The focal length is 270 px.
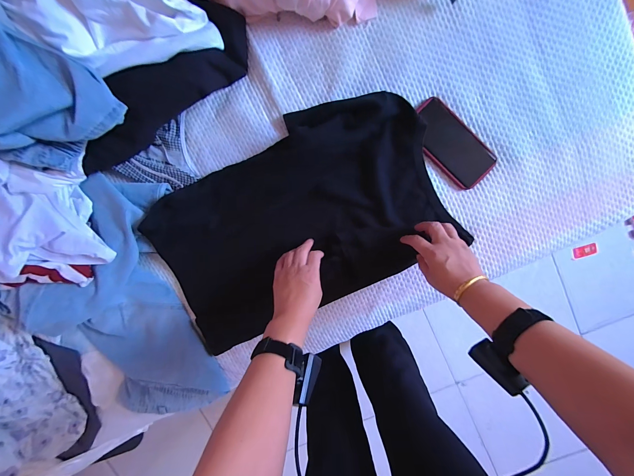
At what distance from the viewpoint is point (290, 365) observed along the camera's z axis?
1.180ft

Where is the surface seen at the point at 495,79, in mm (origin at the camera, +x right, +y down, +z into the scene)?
(319, -283, 485)

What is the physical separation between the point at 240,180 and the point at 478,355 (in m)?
0.486

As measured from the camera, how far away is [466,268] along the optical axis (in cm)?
41.5

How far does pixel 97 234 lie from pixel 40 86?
0.788 feet

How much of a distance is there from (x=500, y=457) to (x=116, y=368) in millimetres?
1463

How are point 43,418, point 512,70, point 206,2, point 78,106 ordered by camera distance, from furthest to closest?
point 43,418 > point 512,70 > point 206,2 > point 78,106

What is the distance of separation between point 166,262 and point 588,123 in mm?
830

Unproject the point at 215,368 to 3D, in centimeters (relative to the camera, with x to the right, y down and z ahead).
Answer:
(-22.1, 28.5, 59.2)

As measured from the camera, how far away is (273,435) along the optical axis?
0.937 feet

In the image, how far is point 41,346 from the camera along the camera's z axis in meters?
0.578

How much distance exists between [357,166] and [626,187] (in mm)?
509

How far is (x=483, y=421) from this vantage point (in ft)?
3.684

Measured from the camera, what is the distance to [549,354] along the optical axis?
28.5cm

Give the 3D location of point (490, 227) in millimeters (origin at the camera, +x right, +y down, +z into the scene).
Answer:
(333, -20, 521)

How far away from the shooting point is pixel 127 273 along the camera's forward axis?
53.1cm

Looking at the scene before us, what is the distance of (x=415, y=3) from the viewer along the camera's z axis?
46.6 cm

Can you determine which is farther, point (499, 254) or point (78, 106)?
point (499, 254)

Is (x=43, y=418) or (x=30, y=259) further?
(x=43, y=418)

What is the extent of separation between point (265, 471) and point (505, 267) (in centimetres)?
53.1

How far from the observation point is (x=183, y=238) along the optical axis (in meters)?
0.541

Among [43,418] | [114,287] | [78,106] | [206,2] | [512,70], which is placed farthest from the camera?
[43,418]

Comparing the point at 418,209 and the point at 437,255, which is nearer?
the point at 437,255
